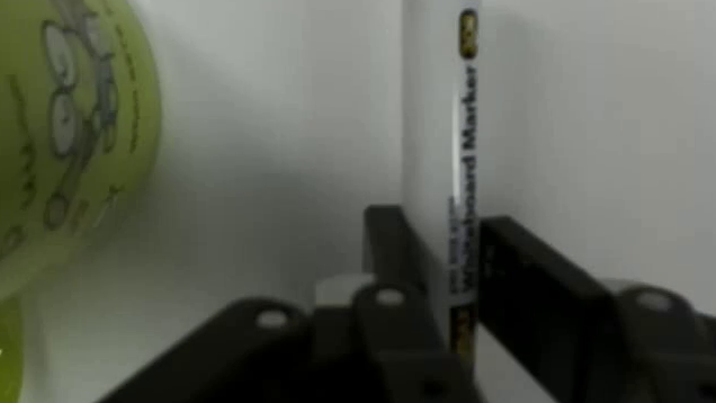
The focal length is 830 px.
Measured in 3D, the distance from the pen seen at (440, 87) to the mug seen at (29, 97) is 2.9 in.
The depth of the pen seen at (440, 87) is 6.0 in.
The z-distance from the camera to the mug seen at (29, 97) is 4.7 in.
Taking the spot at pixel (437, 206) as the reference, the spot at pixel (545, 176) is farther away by 1.2 in.
